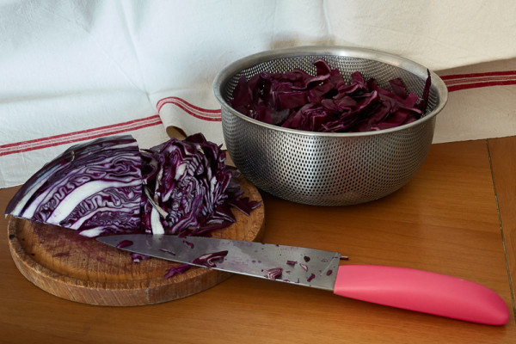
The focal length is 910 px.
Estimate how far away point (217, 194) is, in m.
0.83
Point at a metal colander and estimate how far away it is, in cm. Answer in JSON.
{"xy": [328, 151], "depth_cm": 79.0}
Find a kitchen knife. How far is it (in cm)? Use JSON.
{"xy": [328, 275], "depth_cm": 74.5}
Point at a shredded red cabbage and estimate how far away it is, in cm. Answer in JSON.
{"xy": [327, 101], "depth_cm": 84.4}
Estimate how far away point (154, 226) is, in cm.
79.8
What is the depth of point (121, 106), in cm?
99.3
